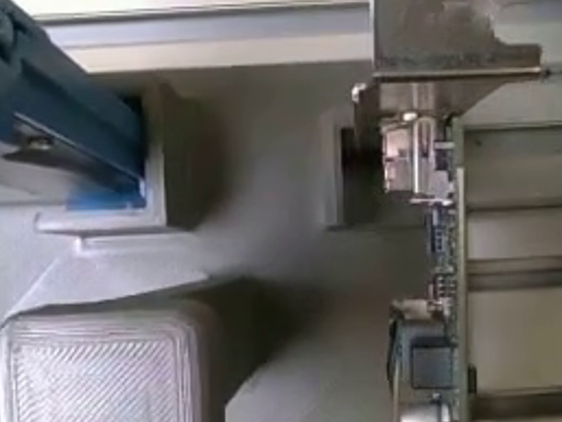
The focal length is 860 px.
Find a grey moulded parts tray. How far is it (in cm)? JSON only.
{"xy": [114, 388], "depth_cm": 11.4}
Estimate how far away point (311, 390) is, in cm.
25.6
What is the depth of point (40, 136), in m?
0.15
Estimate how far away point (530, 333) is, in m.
0.26
